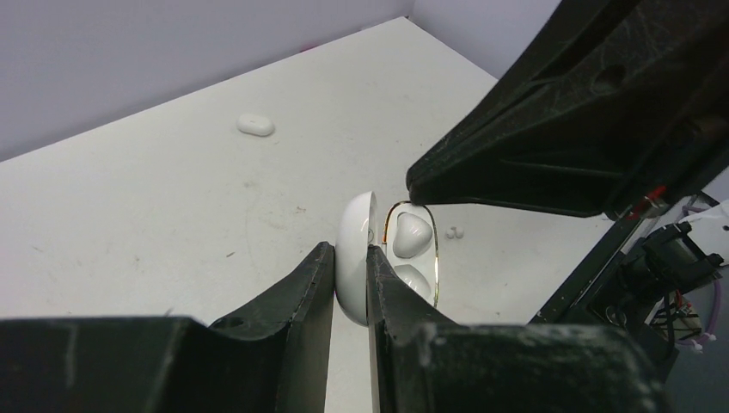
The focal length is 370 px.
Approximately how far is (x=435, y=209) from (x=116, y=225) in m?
0.491

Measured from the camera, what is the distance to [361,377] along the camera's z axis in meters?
0.462

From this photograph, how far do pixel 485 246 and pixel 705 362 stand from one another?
34.0cm

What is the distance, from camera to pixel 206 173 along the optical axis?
61.1cm

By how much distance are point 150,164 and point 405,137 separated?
44.9cm

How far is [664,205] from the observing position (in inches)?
5.49

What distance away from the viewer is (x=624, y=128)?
0.407 ft

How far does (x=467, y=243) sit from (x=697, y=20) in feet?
1.696

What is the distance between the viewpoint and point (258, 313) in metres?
0.079

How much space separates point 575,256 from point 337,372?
1.395 ft

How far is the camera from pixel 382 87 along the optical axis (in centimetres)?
79.6

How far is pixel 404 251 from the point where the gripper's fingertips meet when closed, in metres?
0.023

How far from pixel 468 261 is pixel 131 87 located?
641 millimetres

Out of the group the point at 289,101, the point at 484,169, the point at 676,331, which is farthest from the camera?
the point at 289,101

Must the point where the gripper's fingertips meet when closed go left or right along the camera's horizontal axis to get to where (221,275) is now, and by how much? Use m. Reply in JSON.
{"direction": "left", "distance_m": 0.191}

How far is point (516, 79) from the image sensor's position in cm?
13.7

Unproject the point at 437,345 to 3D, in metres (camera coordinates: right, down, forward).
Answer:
(0.007, 0.012, 0.032)

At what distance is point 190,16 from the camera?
62.6cm

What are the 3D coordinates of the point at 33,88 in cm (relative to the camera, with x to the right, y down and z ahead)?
(-48.9, -18.3, 54.8)

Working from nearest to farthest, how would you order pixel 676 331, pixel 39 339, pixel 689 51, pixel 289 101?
pixel 39 339 < pixel 689 51 < pixel 676 331 < pixel 289 101

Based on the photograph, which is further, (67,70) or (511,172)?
(67,70)

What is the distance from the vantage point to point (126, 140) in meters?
0.630

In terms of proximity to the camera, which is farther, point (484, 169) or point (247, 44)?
point (247, 44)

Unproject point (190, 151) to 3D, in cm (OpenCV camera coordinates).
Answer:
(-29.5, -10.3, 63.4)

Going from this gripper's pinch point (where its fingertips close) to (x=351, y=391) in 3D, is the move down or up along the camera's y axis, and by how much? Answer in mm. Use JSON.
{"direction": "down", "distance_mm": 202}

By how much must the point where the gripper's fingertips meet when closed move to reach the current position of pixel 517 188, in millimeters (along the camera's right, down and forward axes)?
(69, -26, 2)
